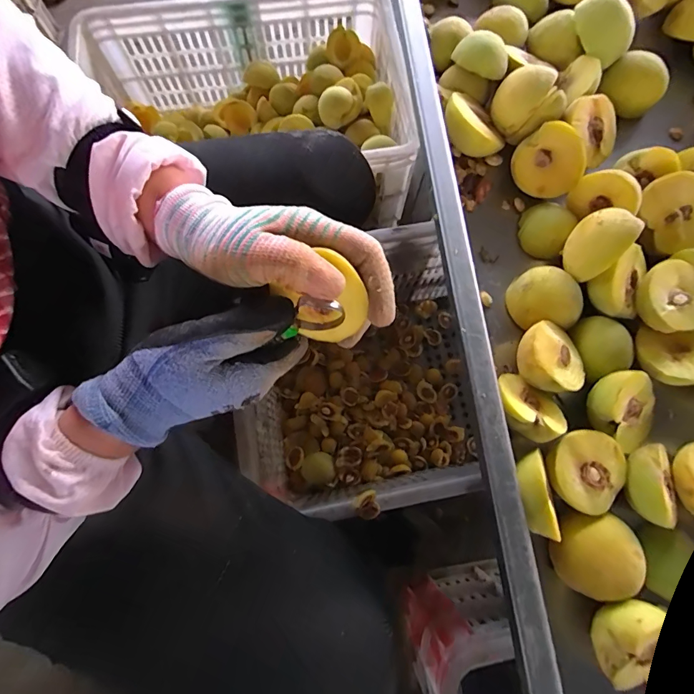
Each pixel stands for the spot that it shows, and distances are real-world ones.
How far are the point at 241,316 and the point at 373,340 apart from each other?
549mm

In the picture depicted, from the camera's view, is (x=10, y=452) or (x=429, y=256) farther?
(x=429, y=256)

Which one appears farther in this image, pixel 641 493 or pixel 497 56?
pixel 497 56

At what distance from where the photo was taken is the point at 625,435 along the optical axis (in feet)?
1.061

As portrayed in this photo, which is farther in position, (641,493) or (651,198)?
(651,198)

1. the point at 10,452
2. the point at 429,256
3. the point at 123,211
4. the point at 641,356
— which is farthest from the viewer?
the point at 429,256

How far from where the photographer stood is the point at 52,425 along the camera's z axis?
0.225 meters

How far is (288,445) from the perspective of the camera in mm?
689

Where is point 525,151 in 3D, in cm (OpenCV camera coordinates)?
(17.7, -19.3, 38.6)

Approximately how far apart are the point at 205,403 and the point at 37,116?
7.97 inches

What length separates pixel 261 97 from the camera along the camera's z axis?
0.721 m

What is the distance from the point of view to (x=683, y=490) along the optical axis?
31.0cm

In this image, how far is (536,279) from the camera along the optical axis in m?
0.356

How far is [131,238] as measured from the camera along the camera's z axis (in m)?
0.254

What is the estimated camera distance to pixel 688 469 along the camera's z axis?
0.310 metres

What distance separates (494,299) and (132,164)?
316 mm

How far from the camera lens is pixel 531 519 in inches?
11.28

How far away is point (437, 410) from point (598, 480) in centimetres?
41.5

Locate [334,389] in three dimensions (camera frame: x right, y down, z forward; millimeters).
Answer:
(-22, 77, 718)

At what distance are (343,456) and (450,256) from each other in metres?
0.423

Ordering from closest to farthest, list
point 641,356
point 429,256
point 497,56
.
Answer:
point 641,356, point 497,56, point 429,256

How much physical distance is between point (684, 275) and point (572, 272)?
9.2cm

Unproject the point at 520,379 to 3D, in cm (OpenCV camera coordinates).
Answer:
(15.2, 2.8, 34.1)
